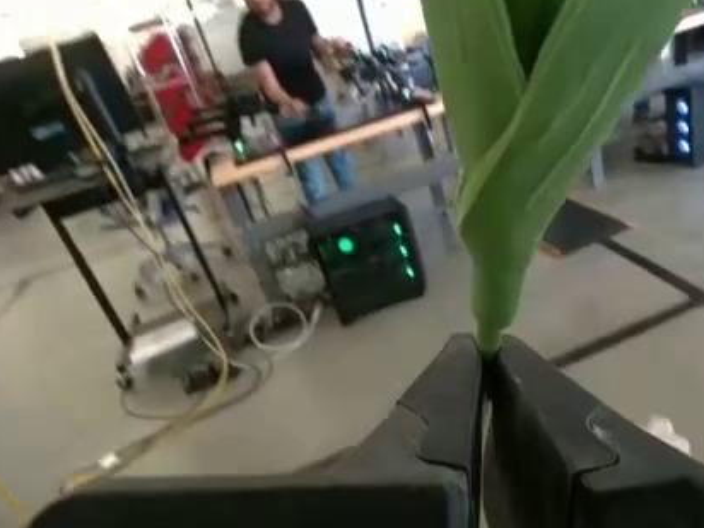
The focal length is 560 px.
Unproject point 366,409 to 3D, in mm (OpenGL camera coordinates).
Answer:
(63, -565, -2166)

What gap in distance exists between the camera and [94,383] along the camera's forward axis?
3016 millimetres

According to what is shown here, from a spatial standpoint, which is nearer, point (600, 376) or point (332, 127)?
point (600, 376)

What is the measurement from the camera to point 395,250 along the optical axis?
2758 mm

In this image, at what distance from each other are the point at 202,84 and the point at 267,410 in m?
1.781

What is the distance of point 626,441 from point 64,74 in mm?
2839

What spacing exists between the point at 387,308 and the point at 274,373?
637mm

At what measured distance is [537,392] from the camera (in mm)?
76

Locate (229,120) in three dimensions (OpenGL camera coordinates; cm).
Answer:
(-61.9, 74.4, -299.3)

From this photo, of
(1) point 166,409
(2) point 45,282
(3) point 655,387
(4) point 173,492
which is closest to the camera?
(4) point 173,492

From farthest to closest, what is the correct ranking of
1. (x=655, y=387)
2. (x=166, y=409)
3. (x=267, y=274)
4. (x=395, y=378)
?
(x=267, y=274) > (x=166, y=409) > (x=395, y=378) > (x=655, y=387)

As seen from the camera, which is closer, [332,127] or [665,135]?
[332,127]

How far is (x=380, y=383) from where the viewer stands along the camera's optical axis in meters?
2.285

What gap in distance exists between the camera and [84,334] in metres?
3.620

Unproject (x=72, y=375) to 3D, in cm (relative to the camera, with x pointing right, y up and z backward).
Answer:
(-146.3, -59.2, -316.9)

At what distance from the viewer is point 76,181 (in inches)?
101.89

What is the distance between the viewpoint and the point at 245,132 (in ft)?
9.960

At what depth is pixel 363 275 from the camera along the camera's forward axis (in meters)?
2.771

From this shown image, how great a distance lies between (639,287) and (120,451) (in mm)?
2319

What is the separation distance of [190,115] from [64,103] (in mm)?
579

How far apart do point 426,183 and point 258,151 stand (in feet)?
2.788

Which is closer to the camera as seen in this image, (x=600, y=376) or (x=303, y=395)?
(x=600, y=376)

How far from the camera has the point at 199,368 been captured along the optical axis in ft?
9.058
